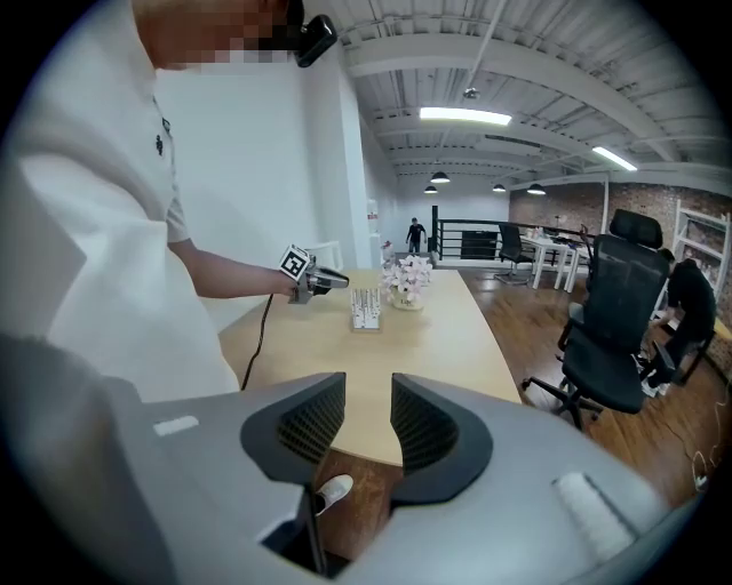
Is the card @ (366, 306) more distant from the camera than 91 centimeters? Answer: no
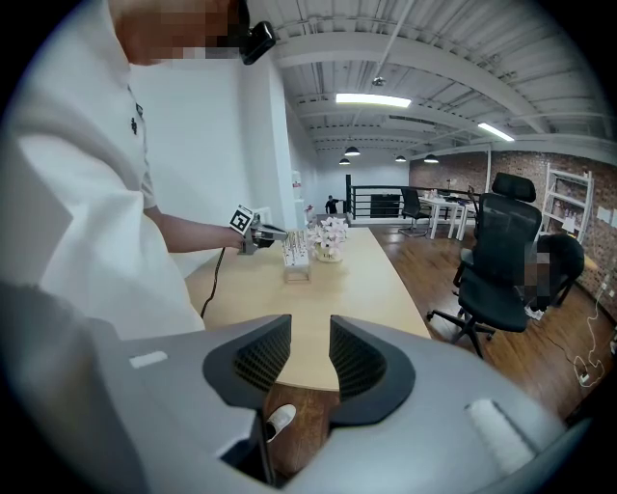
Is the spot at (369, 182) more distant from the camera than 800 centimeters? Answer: no
